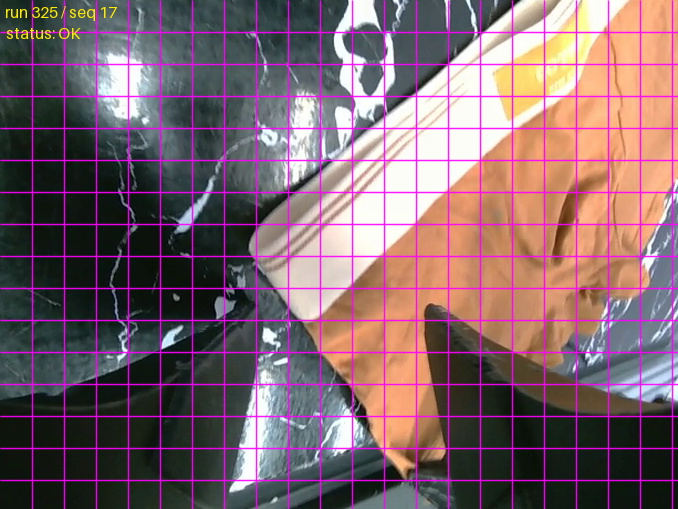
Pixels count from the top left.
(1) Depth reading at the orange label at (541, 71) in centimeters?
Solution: 17
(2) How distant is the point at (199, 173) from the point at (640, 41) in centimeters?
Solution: 23
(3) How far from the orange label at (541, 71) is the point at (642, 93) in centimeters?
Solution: 11
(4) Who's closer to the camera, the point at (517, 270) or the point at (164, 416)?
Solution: point at (164, 416)
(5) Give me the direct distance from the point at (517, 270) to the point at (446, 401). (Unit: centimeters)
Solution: 14
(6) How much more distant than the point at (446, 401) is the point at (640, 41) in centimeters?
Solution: 11
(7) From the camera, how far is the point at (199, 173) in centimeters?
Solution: 12
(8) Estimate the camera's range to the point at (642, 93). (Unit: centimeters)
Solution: 23
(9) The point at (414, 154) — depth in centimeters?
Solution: 15
